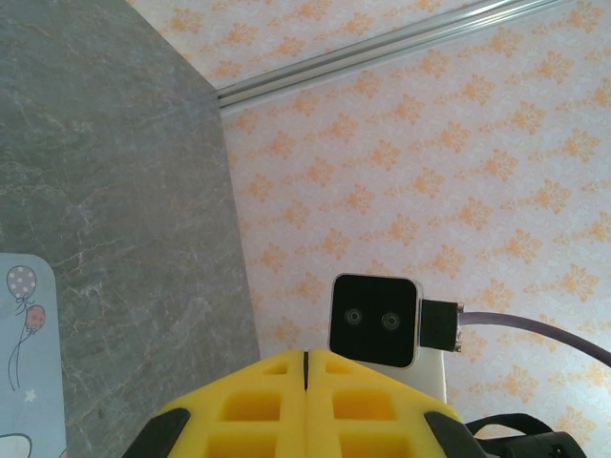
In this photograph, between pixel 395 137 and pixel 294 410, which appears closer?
pixel 294 410

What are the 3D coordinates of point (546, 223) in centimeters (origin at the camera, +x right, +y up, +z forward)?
(40.6, 1.0, 61.5)

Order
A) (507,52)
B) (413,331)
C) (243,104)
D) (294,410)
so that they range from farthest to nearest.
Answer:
1. (243,104)
2. (507,52)
3. (413,331)
4. (294,410)

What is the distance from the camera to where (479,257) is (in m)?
0.635

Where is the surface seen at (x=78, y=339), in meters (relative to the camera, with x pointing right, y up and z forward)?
(-0.180, -0.088, 0.301)

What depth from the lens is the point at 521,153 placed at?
634 millimetres

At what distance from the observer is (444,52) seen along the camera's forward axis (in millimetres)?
681

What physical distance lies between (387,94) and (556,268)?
0.416 m

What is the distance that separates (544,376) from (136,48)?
2.536 ft

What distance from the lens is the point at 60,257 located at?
0.302m

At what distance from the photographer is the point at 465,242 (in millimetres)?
643

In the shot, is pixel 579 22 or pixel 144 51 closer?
pixel 144 51

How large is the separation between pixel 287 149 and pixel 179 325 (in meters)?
0.422

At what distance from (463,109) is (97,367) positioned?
667 mm

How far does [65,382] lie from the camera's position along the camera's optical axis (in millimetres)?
281

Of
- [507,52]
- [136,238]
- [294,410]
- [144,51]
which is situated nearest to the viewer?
[294,410]

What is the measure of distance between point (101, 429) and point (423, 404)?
1.077 ft

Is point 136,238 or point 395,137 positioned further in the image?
point 395,137

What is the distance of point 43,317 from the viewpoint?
19.5 centimetres

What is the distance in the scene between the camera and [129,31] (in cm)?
47.4

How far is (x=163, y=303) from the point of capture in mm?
417

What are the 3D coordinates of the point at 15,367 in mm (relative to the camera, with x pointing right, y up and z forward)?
(-135, -65, 176)

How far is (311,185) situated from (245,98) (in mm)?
224
